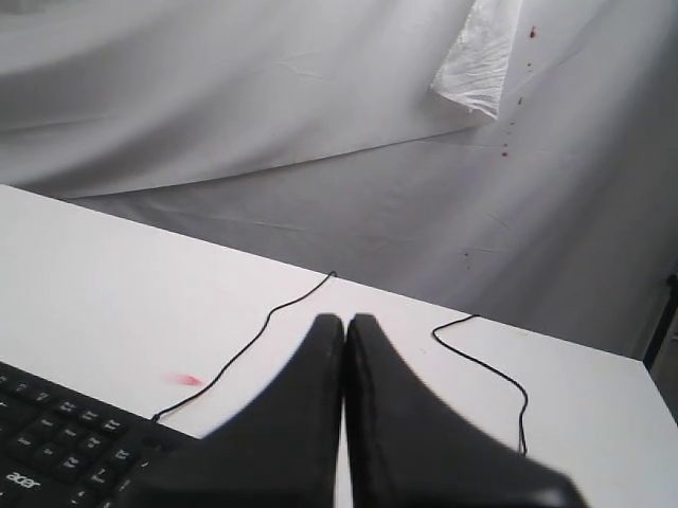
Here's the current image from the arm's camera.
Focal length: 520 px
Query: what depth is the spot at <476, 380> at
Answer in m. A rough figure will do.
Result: 0.55
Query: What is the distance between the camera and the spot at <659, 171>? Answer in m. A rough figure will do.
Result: 1.05
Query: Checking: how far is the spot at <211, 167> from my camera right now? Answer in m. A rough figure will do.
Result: 1.21
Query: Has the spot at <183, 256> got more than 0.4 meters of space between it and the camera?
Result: Yep.
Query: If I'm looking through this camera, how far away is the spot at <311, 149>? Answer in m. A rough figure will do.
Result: 1.16
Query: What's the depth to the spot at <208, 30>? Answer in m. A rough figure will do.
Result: 1.09
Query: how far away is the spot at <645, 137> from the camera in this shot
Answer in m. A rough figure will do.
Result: 1.04
